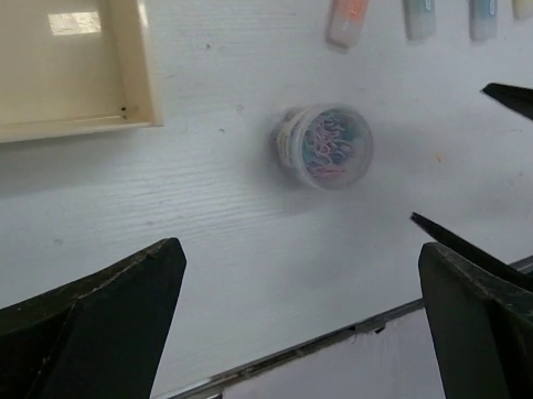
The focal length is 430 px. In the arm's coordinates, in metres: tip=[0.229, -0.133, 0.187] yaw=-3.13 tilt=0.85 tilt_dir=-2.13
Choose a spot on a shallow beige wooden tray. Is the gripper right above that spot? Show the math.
Shallow beige wooden tray: at (60, 58)
Where the gripper would land: (176, 183)
Gap right in the image ≈ -0.061 m
Gap up in the image ≈ 0.076 m
Image right, in the arm's axes = (cos(yaw), sin(yaw)) = (cos(-3.13), sin(-3.13)) = (-1.000, -0.012)
Image up, in the arm's axes = (-sin(yaw), cos(yaw)) = (0.012, -1.000)
Move = gap right × image right + gap up × image up = -0.061 × (-1.000, -0.012) + 0.076 × (0.012, -1.000) = (0.062, -0.075) m
New position = tip + move = (0.229, -0.133) + (0.062, -0.075) = (0.291, -0.208) m
Distance to move = √(0.062² + (-0.075)²) = 0.097 m
Lined up (within 0.02 m)? 0.097 ≥ 0.02, so no
